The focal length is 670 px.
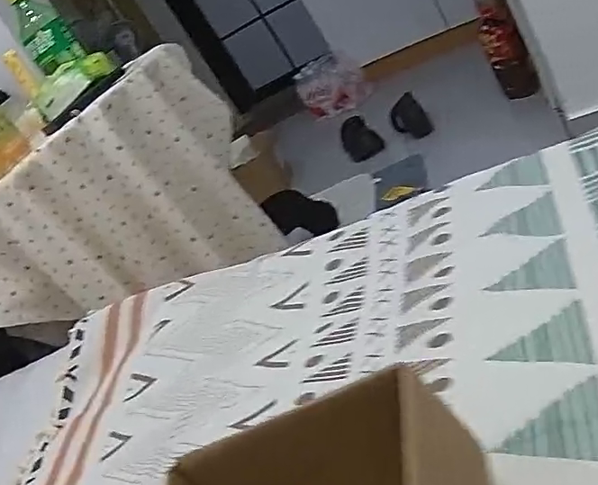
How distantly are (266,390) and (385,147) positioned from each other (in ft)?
5.306

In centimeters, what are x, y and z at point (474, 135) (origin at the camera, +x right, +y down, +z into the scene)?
(48.1, -31.3, 184.2)

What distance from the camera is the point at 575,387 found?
36.0 centimetres

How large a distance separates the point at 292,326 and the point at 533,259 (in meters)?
0.239

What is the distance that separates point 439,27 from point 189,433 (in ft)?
7.757

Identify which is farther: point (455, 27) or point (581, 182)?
point (455, 27)

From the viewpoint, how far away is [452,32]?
8.429 ft

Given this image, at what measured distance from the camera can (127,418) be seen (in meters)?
0.660

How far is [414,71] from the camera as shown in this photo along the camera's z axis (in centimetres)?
257.8

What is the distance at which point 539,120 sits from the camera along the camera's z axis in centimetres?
170.8

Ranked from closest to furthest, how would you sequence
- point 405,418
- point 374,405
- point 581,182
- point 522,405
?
point 405,418
point 374,405
point 522,405
point 581,182

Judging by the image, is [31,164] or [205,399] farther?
[31,164]

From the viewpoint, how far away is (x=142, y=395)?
680 mm

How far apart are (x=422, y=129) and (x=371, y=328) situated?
1.554m

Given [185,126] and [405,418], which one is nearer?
[405,418]

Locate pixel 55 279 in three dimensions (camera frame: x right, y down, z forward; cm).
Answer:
(-34.4, 4.0, 90.7)

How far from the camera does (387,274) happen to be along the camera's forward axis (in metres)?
0.603

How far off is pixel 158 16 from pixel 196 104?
245.7 centimetres

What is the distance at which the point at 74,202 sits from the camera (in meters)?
0.904

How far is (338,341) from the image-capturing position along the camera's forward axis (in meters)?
0.556

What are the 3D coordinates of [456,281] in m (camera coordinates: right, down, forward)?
(0.123, 0.029, 0.521)

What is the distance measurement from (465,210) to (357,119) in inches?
61.84

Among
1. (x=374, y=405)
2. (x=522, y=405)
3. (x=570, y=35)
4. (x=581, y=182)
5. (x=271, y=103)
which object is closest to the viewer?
(x=374, y=405)
